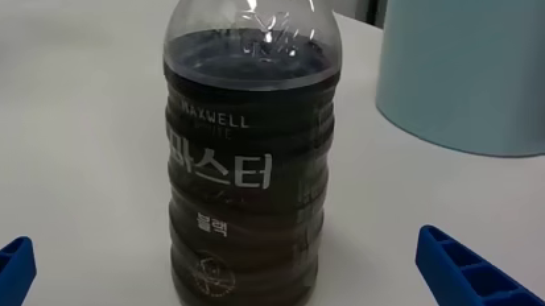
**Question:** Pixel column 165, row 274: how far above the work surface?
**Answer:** 0.0 in

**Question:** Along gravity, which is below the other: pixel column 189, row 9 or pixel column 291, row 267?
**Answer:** pixel column 291, row 267

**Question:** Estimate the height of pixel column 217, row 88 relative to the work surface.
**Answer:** 4.7 in

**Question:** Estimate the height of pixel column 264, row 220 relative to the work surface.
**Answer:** 2.6 in

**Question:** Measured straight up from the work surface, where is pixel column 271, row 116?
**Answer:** 4.3 in

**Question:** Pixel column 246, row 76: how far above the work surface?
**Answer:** 4.8 in

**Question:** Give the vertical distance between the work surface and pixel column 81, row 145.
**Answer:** 0.0 in

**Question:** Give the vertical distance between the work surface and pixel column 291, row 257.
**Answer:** 1.7 in

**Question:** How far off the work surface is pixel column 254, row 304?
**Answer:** 0.9 in

